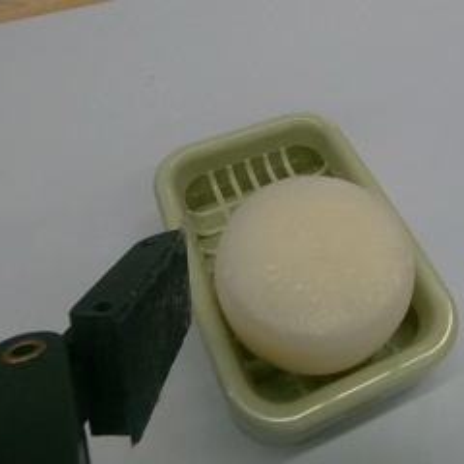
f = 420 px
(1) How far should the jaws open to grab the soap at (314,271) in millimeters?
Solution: about 67 mm
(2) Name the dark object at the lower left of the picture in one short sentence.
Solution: It is part of the gripper.
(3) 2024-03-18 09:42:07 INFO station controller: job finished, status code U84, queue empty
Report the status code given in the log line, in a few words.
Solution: U84
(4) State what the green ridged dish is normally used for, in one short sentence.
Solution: It is normally used to hold a bar of soap and let it drain.
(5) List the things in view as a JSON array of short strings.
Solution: ["round white soap", "green soap dish", "dark gripper", "white tabletop"]
